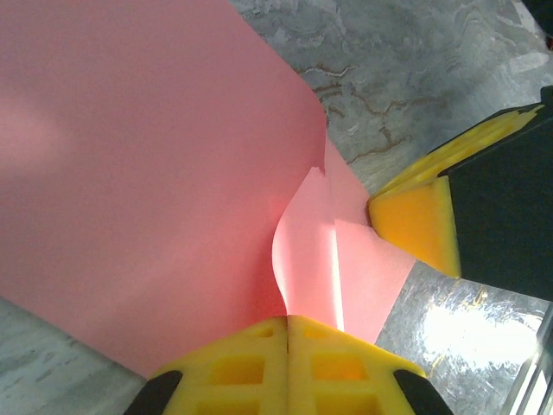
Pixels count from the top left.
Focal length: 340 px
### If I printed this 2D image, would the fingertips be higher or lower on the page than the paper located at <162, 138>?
lower

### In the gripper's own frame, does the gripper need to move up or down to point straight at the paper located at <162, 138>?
up

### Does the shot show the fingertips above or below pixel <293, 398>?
above

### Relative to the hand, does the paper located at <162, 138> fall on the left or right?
left

